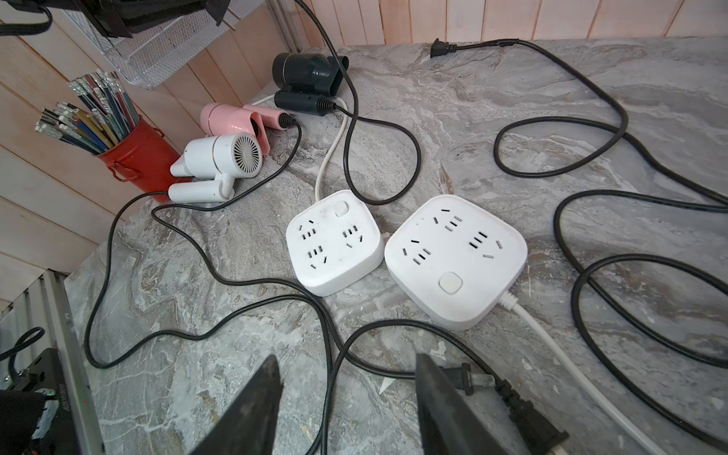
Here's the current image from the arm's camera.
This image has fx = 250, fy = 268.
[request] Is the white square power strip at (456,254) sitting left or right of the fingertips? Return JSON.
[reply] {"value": "right"}
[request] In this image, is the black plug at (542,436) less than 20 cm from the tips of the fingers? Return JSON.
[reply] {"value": true}
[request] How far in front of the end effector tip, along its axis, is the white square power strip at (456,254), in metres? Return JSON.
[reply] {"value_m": 0.12}
